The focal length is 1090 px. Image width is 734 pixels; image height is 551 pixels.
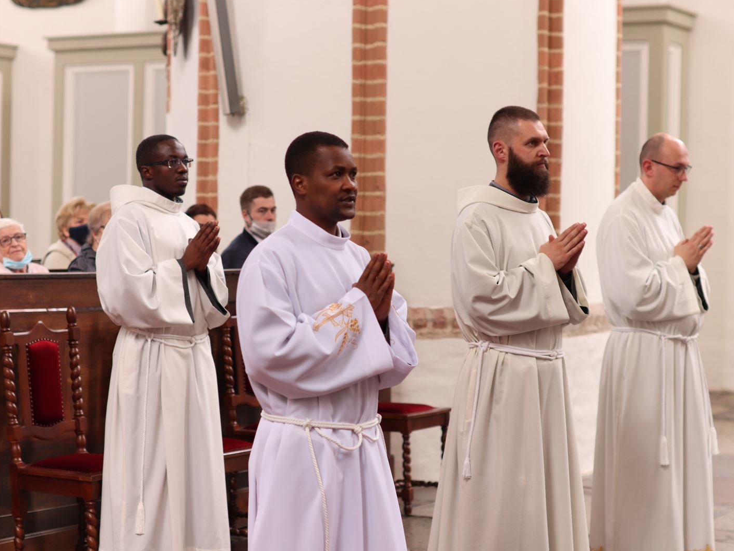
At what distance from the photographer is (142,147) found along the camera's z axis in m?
4.77

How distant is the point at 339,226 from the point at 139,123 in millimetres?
9613

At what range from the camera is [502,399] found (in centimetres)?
415

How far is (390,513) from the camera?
3.11 m

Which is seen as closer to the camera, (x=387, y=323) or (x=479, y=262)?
(x=387, y=323)

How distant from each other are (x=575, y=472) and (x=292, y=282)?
171cm

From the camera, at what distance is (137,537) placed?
14.8ft

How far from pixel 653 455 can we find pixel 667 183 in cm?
129

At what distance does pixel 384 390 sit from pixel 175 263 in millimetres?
2473

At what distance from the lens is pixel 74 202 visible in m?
7.83

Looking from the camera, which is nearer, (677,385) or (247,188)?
(677,385)

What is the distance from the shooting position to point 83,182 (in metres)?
12.7

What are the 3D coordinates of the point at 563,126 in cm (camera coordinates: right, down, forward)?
(129, -98, 717)

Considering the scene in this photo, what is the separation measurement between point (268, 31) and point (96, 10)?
6.29 metres

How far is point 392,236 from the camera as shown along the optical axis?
6.93m

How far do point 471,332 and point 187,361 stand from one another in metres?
1.26

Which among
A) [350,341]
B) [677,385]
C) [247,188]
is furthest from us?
[247,188]

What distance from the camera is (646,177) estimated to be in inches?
208

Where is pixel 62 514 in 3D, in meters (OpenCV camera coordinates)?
(-1.44, 1.13, 5.19)

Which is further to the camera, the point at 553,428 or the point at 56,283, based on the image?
the point at 56,283

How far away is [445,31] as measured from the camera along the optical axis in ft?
22.5

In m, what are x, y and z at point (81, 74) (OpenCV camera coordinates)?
(-3.31, -2.33, 12.66)

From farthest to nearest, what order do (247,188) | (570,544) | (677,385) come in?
(247,188)
(677,385)
(570,544)
